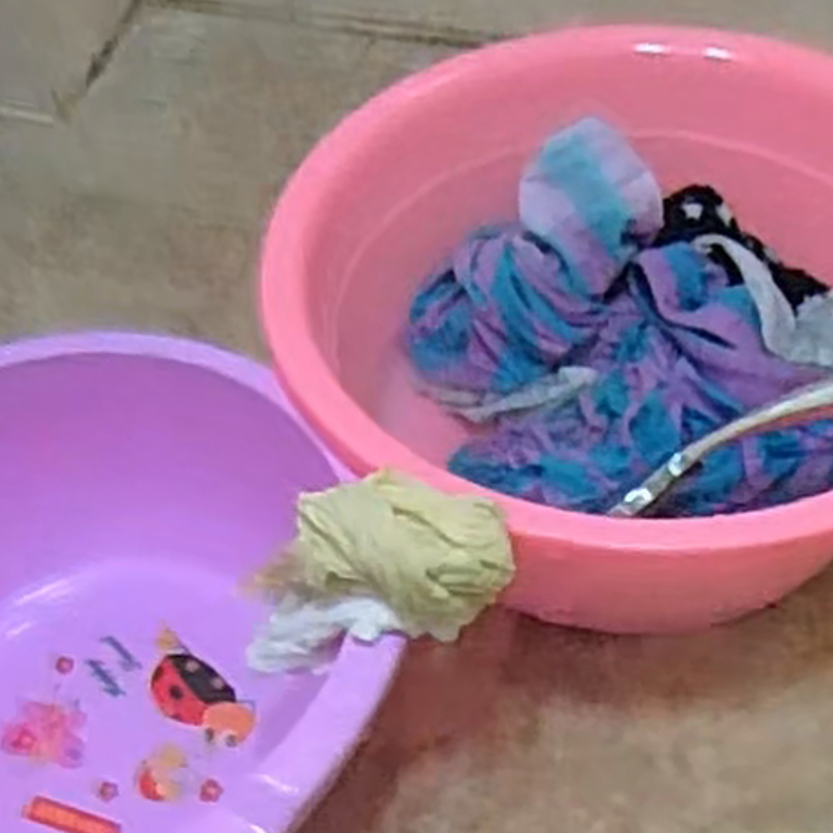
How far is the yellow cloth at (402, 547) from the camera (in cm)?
71.8
